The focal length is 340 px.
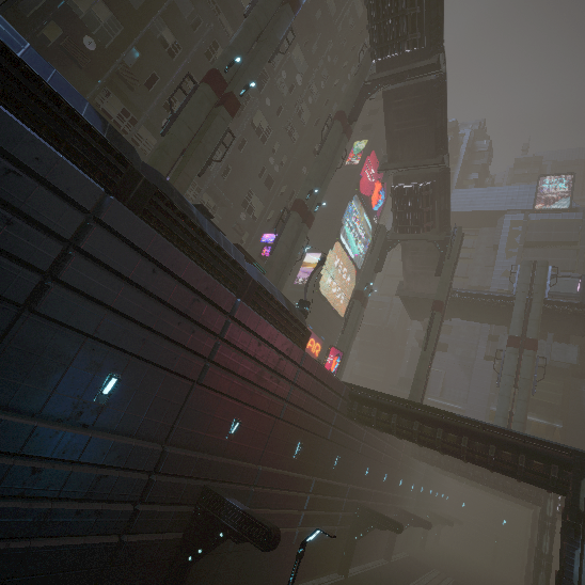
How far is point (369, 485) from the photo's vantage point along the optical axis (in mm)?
28913

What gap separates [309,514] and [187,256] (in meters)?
17.6

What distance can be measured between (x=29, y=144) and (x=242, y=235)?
2077 centimetres

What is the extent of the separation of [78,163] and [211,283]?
17.5 ft

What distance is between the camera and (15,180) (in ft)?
25.9

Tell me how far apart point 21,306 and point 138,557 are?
9092 mm

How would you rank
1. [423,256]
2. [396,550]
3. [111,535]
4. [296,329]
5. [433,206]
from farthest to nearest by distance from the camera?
[396,550] > [423,256] > [433,206] > [296,329] > [111,535]

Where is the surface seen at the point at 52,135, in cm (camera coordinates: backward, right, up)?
(-905, -619, 407)

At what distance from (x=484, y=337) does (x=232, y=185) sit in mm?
37270

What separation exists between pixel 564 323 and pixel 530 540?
2823 centimetres

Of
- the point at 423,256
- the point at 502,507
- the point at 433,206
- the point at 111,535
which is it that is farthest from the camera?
the point at 502,507

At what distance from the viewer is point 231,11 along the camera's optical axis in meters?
26.1

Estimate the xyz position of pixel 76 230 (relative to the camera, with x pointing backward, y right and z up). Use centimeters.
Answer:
(-897, -558, 160)

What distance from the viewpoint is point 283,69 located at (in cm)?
3111

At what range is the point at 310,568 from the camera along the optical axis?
71.3 ft

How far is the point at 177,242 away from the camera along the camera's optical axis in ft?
39.5

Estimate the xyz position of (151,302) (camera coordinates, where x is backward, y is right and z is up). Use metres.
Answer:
(-10.82, -4.43, -0.33)

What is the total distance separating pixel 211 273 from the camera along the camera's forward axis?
13299 millimetres

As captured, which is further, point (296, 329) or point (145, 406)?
point (296, 329)

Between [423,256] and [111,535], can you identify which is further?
[423,256]

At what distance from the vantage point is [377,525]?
25134mm

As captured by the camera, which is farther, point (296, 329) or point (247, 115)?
point (247, 115)

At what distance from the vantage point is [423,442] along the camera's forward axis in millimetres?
20175
